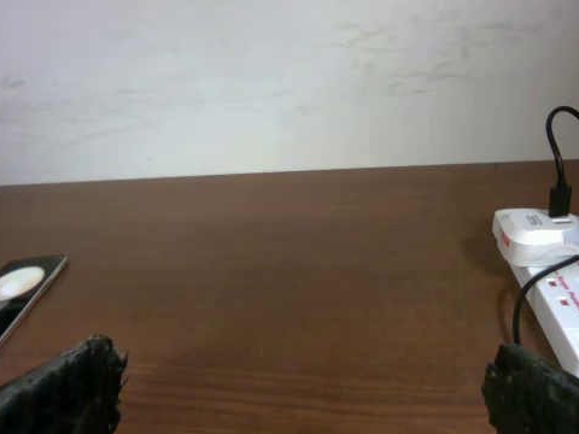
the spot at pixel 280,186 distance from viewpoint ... 59 centimetres
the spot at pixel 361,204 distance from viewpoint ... 51 centimetres
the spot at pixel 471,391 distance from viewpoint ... 26 centimetres
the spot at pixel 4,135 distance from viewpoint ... 67 centimetres
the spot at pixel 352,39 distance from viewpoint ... 52 centimetres
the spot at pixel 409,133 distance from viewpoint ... 57 centimetres
